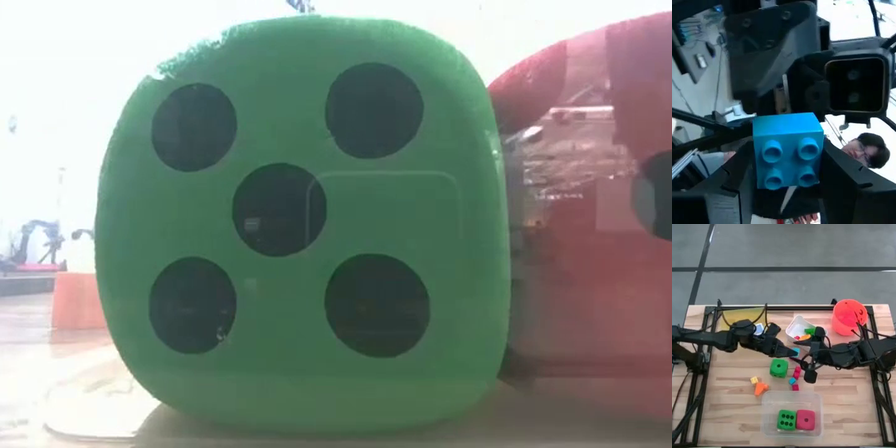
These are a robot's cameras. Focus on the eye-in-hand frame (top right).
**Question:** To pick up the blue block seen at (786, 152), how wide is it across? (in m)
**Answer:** That'd be about 0.030 meters.

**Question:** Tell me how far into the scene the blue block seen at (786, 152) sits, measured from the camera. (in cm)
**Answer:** I'd say 8.8 centimeters.

